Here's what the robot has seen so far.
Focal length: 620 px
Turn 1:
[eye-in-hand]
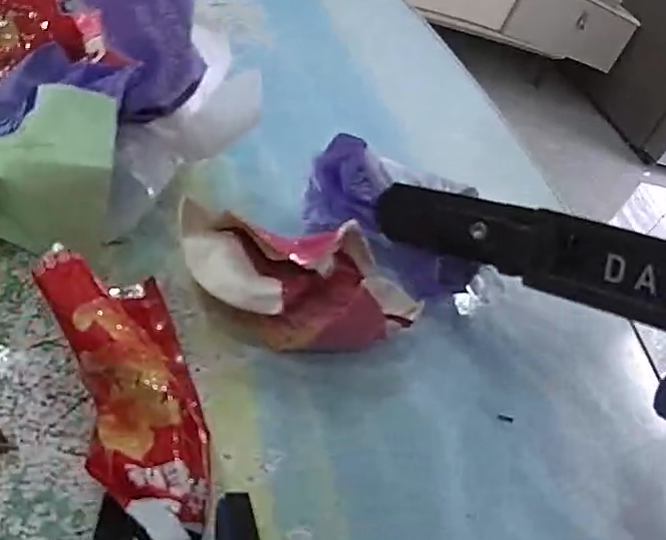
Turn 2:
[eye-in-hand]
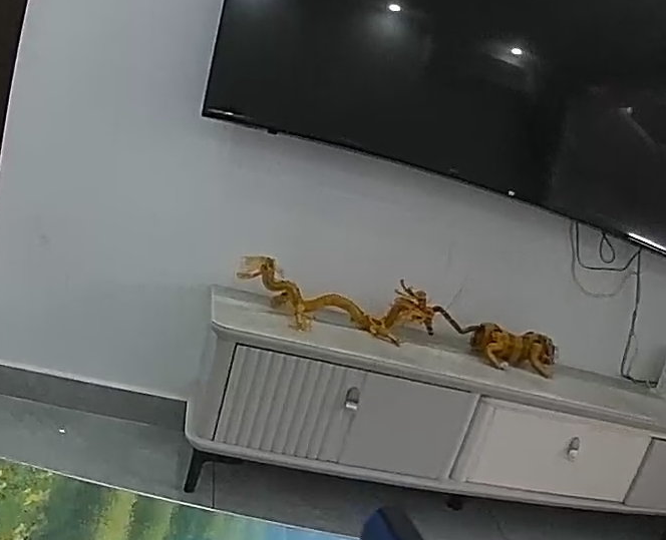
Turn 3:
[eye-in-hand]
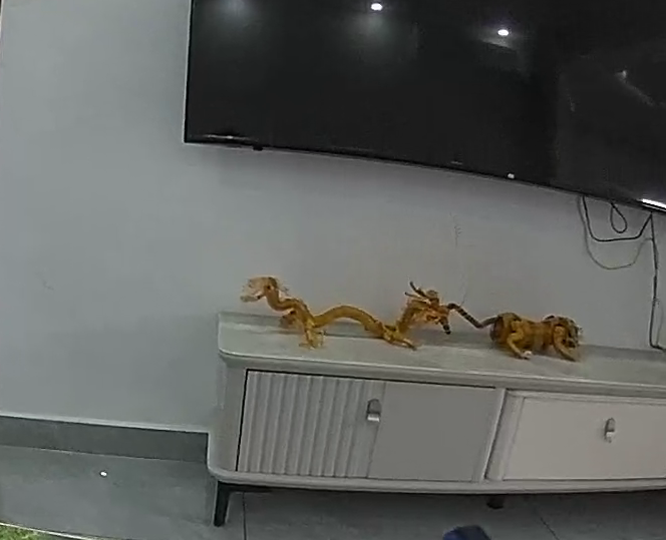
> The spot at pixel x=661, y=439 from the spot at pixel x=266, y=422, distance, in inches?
41.4
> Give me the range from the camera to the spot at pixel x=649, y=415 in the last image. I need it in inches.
55.3
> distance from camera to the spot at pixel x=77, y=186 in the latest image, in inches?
54.3
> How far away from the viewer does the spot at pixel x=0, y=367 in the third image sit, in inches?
56.0
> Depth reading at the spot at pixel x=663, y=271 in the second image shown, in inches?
69.0
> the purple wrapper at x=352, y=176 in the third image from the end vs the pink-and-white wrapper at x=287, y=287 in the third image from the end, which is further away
purple wrapper
